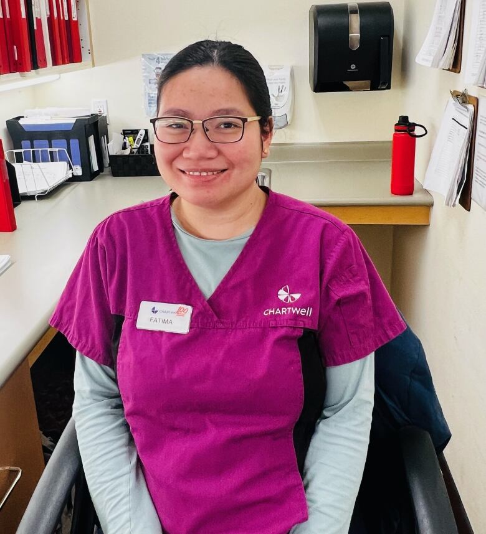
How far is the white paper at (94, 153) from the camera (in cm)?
247.3
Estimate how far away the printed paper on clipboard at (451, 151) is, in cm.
160.2
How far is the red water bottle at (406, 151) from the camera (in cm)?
197.7
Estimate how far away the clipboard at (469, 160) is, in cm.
153.3
